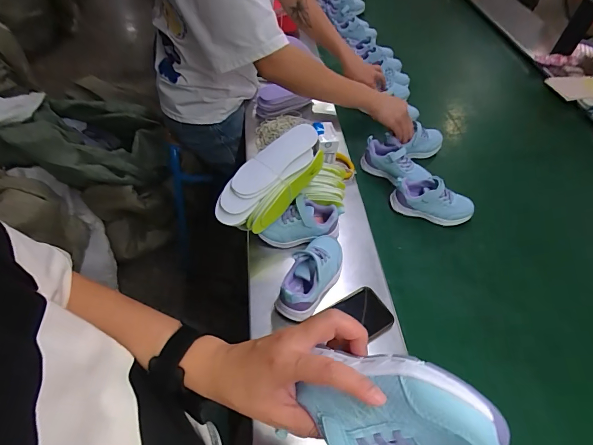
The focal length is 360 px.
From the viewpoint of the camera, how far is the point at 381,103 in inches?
30.84

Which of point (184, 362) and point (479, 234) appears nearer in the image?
point (184, 362)

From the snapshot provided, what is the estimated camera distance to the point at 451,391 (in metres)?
0.236

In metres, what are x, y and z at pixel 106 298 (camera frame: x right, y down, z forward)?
(-0.186, 0.074, 0.351)

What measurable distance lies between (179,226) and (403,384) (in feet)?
4.248

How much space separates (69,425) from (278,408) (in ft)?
0.477

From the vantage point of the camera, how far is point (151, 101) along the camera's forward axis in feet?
5.305

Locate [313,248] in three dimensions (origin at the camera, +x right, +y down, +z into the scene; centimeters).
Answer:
(2.9, 4.4, 60.4)

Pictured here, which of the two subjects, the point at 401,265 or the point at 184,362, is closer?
the point at 184,362

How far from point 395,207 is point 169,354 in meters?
0.571

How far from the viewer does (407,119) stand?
85.1 cm

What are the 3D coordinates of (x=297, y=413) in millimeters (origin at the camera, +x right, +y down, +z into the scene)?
(1, 153, 287)

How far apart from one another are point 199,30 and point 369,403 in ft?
2.220

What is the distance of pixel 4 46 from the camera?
1834mm

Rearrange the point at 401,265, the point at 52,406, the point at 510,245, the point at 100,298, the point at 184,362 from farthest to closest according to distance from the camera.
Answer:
the point at 510,245 → the point at 401,265 → the point at 100,298 → the point at 184,362 → the point at 52,406

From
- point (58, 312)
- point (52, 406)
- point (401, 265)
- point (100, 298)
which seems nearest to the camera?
point (52, 406)

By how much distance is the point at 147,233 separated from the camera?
4.465 feet

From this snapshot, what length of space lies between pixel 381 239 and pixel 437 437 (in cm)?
49.3

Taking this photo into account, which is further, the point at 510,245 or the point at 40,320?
the point at 510,245

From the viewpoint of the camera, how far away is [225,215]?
0.562 m

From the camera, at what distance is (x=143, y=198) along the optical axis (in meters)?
1.358

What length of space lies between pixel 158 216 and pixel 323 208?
3.026 feet

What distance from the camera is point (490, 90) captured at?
1383 millimetres
